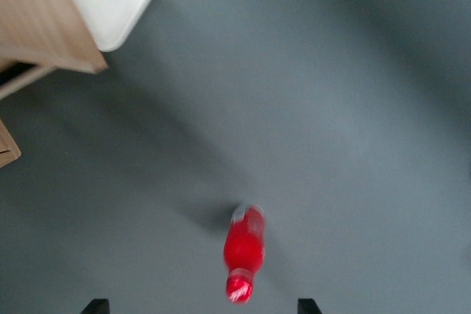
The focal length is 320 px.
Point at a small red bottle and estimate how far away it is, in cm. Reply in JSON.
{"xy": [243, 253], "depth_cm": 37.4}
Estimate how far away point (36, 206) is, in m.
0.542
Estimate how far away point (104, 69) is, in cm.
45.4
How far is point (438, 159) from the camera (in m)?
0.441
